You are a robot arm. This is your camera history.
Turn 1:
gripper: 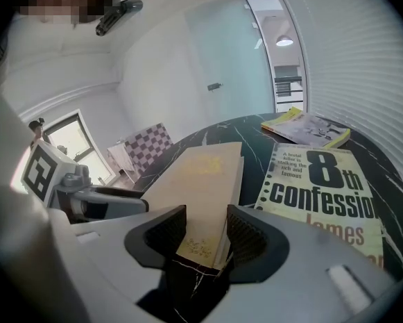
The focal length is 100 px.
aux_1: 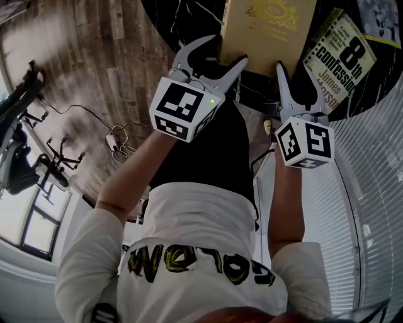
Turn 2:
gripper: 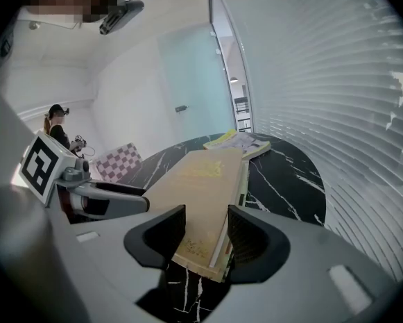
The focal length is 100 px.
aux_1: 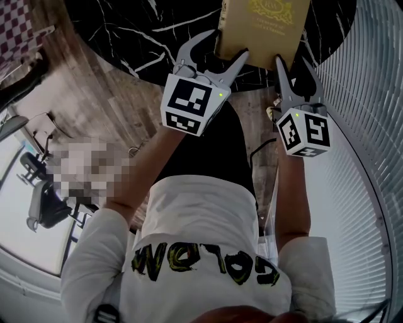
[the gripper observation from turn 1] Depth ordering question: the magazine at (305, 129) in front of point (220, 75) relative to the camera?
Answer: Yes.
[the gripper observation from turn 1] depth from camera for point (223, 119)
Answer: 1.5 m.
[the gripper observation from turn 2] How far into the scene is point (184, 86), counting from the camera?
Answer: 1.3 m.
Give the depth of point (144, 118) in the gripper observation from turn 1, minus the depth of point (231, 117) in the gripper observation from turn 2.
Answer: 0.5 m.
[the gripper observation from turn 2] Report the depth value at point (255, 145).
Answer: 0.4 m.
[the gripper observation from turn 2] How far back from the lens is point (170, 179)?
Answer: 0.2 m.
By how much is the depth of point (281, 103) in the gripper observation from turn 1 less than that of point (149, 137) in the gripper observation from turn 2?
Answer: 0.5 m.
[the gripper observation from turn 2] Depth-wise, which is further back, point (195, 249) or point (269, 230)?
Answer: Point (195, 249).
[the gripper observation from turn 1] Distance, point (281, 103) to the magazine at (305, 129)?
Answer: 1.7 m.
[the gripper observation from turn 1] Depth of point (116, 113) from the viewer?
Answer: 1.9 m.
